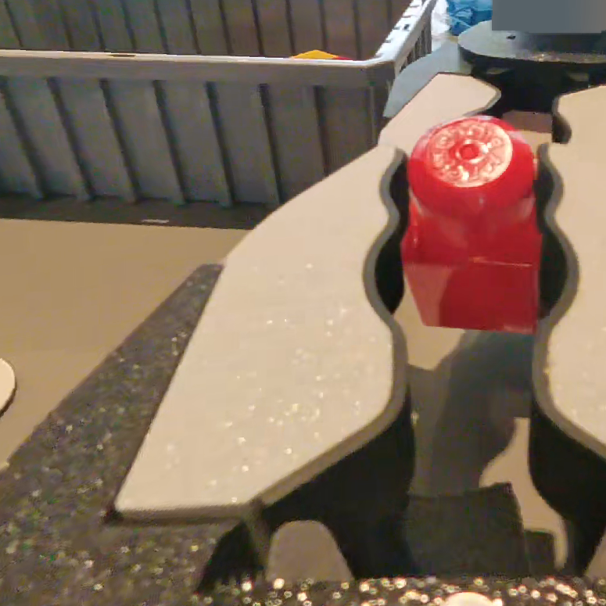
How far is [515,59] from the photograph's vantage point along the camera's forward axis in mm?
204

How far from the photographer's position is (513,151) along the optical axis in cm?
11.9

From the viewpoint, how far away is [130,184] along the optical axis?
1.448 feet

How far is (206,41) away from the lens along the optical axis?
2.048 feet

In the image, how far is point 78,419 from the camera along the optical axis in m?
0.09

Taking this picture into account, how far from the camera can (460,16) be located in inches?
26.44

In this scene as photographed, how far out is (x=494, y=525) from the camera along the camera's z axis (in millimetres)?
224
